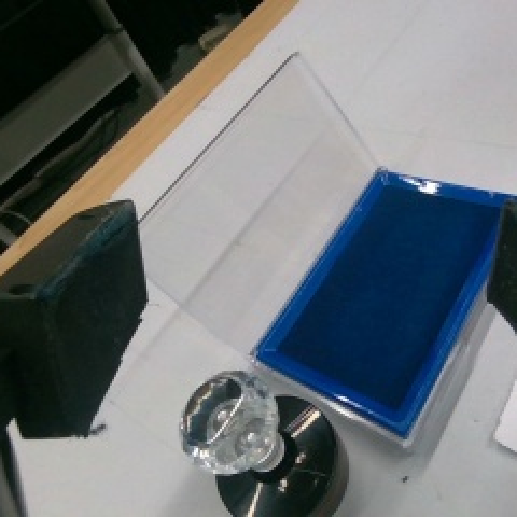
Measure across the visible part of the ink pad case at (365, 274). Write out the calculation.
Physical span ~ 15.5 cm
Edges: (191, 160), (477, 348)
Apparent span = sqrt((477 - 191)**2 + (348 - 160)**2) = 342 px
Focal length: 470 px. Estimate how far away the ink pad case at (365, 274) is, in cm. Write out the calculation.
Distance from the camera = focal length * physical span / apparent span = 470 * 15.5 / 342 = 21.3 cm
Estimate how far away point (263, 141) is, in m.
0.236
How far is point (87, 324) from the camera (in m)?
0.080
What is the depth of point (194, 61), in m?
2.046
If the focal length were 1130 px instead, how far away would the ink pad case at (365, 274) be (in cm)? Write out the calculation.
Distance from the camera = focal length * physical span / apparent span = 1130 * 15.5 / 342 = 51.2 cm
